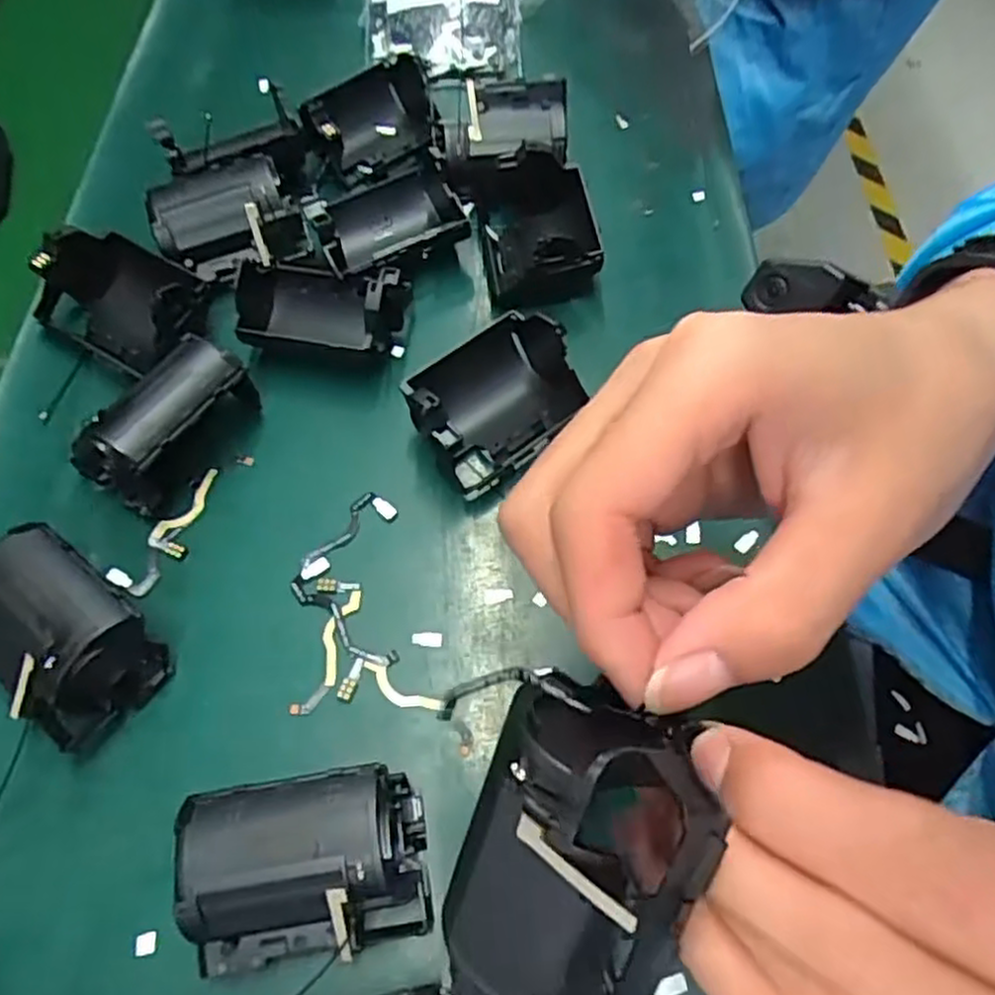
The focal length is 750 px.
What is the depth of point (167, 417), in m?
0.29
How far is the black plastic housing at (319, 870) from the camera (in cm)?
23.3
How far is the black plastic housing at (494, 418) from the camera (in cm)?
32.1
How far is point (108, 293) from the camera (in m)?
0.33
